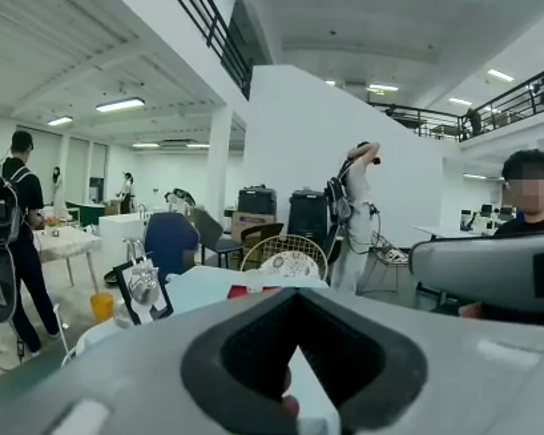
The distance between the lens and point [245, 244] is 247.3 cm.
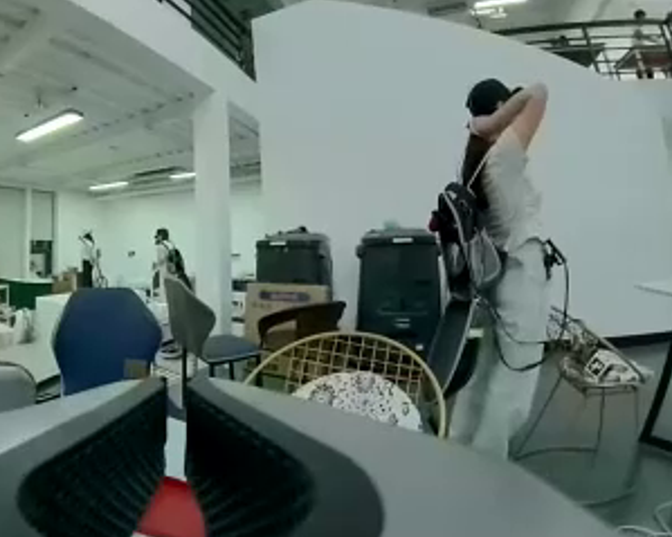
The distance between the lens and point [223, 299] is 267.0 cm.
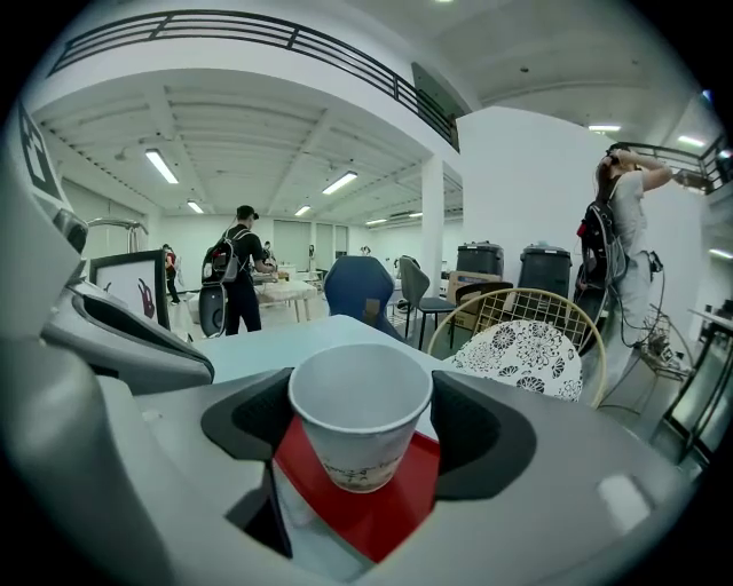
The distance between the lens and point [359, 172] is 314.9 cm.
